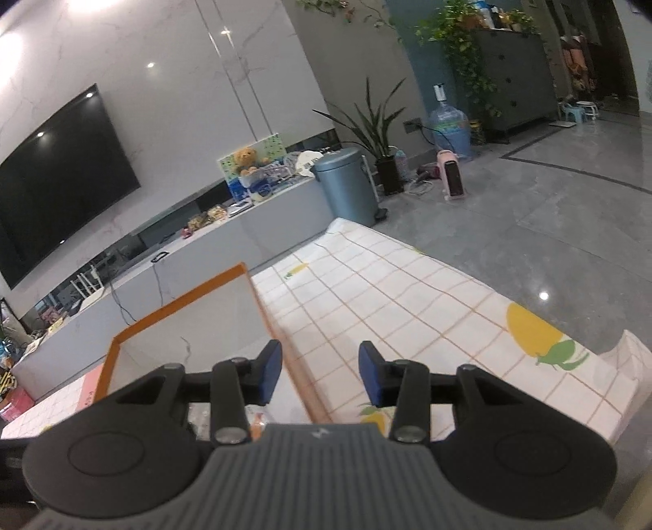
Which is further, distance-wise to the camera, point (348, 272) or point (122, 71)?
point (122, 71)

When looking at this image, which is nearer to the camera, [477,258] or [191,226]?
[477,258]

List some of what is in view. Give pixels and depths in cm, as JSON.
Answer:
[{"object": "checked cloth", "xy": [408, 294], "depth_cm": 37.7}]

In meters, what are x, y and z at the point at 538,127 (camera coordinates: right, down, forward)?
(1.940, -1.326, 2.028)

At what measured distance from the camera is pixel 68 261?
1356 mm

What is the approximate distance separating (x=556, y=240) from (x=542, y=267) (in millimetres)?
184

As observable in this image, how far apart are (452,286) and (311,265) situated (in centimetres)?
25.2

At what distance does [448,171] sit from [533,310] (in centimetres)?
85.1

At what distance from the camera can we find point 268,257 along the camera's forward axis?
159.6cm

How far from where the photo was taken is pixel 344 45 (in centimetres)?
150.3

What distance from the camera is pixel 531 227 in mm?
1010

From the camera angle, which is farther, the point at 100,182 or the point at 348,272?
the point at 100,182

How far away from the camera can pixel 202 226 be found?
1560 millimetres

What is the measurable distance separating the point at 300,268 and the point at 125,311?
4.388 feet

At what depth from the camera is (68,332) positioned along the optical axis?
1.260 metres

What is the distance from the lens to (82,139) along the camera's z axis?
3.619 ft

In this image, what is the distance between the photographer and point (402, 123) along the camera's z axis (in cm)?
184.4

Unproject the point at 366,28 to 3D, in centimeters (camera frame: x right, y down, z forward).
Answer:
(27.3, -158.0, 148.3)
